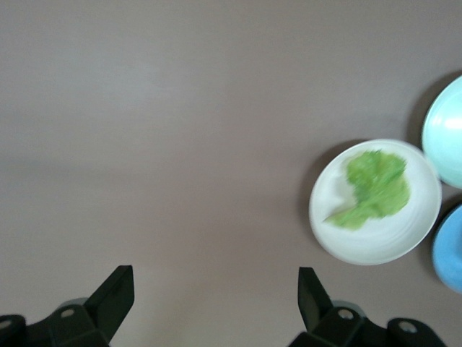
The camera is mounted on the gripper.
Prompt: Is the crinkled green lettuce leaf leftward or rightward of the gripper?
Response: Right

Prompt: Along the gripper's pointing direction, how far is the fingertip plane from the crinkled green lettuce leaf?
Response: ~32.8 cm

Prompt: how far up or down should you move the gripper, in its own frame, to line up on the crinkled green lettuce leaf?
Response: 4.0 cm up

